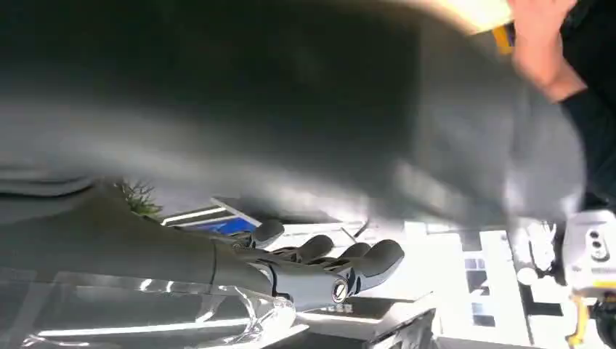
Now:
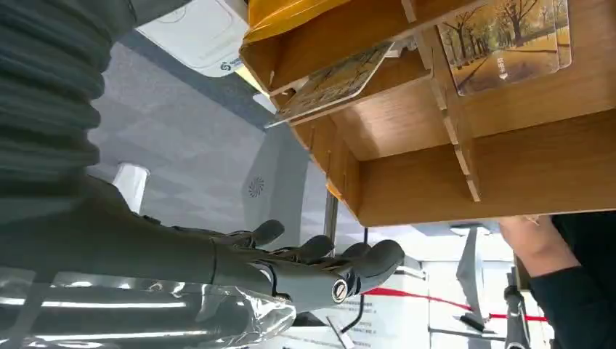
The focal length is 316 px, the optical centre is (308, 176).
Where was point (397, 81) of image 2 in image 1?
out of view
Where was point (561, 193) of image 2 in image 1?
out of view
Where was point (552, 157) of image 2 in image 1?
out of view
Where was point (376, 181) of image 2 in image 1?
out of view
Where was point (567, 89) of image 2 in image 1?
out of view
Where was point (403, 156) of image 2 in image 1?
out of view
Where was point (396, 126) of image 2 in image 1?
out of view
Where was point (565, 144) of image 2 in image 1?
out of view
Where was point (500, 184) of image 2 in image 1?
out of view
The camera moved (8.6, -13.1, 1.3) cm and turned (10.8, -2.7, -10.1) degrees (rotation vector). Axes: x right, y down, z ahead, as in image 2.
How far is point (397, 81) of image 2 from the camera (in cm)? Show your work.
Match in image 1: out of view, so can't triangulate
Estimated depth ≈ 16.7 cm
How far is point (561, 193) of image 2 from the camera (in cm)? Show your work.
Match in image 1: out of view, so can't triangulate
Estimated depth ≈ 18.1 cm
